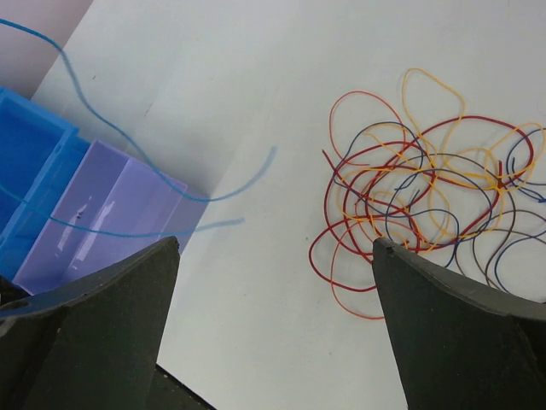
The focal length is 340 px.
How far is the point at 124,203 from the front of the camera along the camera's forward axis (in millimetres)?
514

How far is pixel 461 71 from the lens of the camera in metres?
0.447

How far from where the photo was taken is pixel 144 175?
0.516m

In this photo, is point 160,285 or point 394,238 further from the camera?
point 394,238

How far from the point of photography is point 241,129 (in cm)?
50.0

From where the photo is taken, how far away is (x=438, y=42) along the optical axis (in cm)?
46.2

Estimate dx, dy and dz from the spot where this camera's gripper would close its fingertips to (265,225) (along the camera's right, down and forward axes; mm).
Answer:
(-14, 8, 312)

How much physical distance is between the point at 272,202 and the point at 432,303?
379 mm

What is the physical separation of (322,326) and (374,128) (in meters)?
0.271

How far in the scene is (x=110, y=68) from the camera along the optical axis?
582mm

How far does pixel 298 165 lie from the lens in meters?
0.469

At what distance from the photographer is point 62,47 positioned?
62.6 centimetres

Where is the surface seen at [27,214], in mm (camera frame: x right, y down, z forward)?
(-322, 10, 426)

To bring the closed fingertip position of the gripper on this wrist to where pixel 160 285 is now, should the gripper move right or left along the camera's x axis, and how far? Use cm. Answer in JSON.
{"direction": "left", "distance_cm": 4.3}

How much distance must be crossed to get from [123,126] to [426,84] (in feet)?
1.541

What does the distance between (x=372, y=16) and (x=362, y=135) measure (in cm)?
19.1

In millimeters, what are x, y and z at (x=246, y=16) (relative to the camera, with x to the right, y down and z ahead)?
(-50, -312, 542)

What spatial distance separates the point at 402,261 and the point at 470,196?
14.11 inches

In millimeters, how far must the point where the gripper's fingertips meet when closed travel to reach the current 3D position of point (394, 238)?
310

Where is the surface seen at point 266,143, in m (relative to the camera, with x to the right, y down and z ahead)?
(-0.015, -0.093, 0.486)

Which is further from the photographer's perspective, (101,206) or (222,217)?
(101,206)

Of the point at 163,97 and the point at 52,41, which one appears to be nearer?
the point at 163,97

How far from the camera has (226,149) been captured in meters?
0.499

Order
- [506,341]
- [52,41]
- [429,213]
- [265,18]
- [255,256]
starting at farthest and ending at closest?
[52,41] → [265,18] → [255,256] → [429,213] → [506,341]

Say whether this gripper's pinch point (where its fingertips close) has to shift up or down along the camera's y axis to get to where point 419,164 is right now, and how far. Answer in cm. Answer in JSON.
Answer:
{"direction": "up", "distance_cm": 7.2}

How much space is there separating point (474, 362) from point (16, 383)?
3.62 inches

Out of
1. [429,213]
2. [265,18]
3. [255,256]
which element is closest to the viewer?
[429,213]
